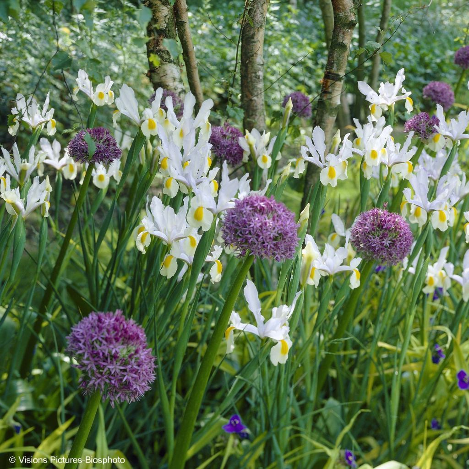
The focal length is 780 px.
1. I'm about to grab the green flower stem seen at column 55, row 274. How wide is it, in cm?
1.2 centimetres
